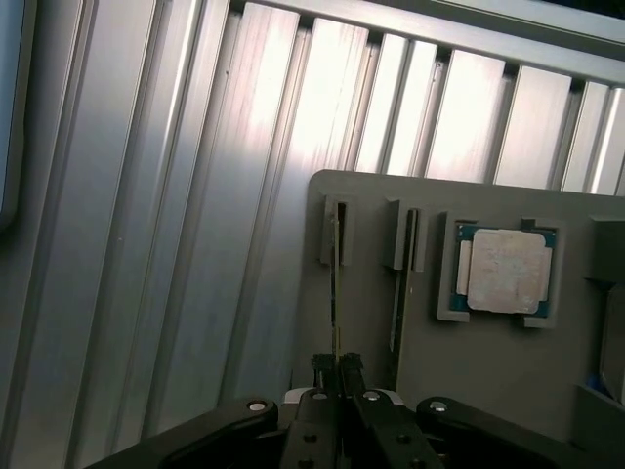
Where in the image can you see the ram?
(338, 264)

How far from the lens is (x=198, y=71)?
0.21 meters

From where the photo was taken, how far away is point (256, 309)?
0.714 ft

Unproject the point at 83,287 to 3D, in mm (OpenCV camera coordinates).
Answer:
(-129, 27, 216)

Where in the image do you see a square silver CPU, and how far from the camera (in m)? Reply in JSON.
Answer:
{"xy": [504, 270], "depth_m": 0.199}

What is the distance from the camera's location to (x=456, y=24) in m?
0.21

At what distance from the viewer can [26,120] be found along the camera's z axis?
212mm

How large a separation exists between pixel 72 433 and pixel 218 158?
17.8 cm

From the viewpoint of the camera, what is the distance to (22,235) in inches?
8.44

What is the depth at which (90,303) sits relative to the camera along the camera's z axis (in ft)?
0.71

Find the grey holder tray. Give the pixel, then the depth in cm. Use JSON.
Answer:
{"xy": [488, 381], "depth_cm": 21.4}

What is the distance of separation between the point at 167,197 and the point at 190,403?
0.12m

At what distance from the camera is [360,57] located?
0.709 ft

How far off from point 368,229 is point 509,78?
0.12 meters

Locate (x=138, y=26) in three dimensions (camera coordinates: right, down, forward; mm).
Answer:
(-97, -119, 212)

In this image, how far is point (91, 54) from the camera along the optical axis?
0.21m

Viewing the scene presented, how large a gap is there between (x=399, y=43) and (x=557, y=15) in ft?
0.29
